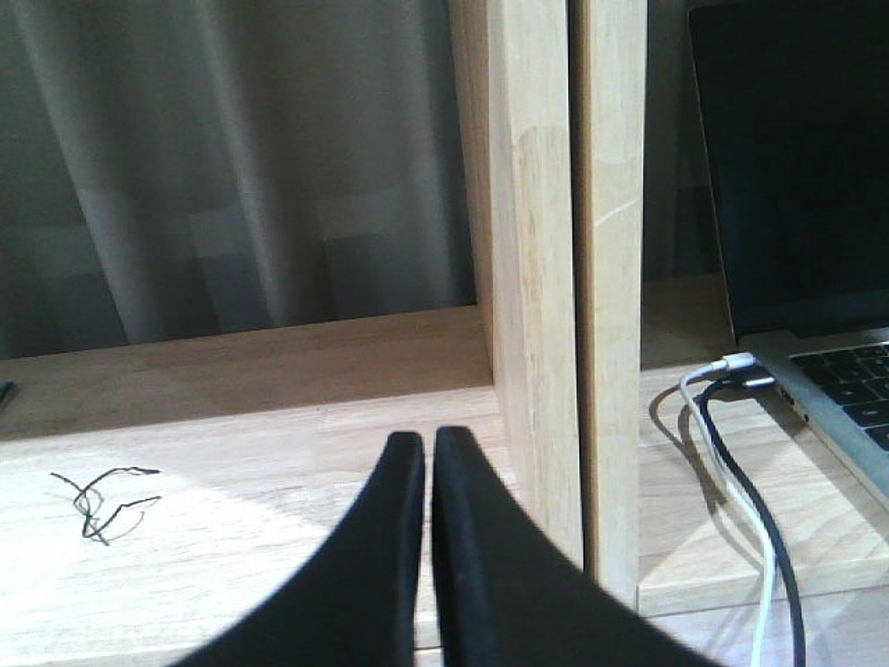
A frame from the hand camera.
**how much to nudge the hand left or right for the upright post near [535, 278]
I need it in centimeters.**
3.7 cm right

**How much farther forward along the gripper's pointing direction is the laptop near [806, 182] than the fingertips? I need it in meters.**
0.342 m

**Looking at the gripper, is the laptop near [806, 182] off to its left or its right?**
Right

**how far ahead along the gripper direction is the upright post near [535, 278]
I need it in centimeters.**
11.5 cm

